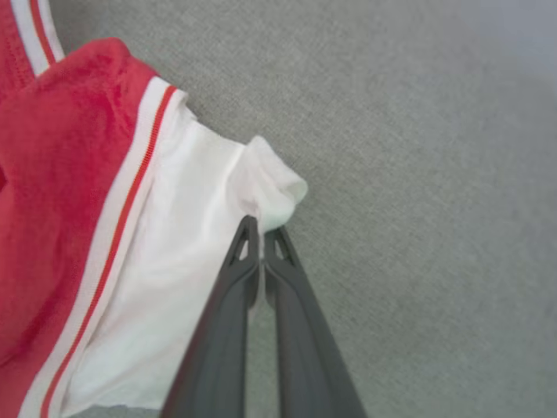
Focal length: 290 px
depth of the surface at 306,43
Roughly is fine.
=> approx. 7 in
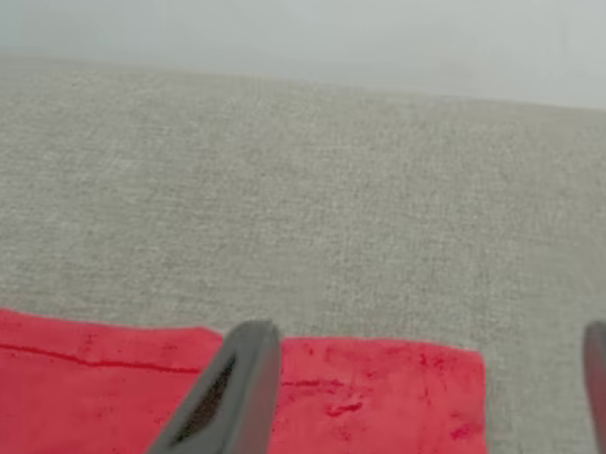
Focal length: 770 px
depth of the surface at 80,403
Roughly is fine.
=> approx. 8 in
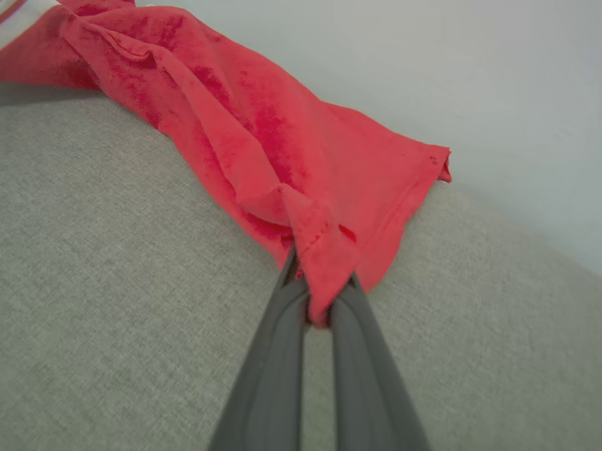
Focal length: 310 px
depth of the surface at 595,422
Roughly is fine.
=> approx. 7 in
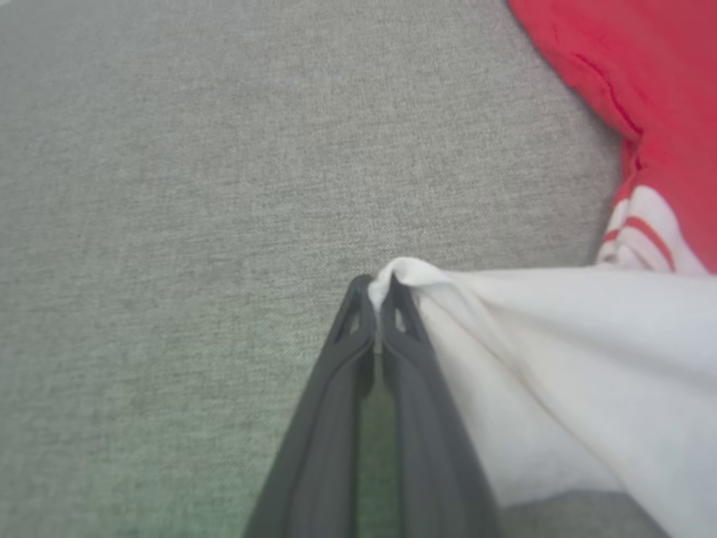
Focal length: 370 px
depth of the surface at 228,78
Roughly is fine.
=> approx. 6 in
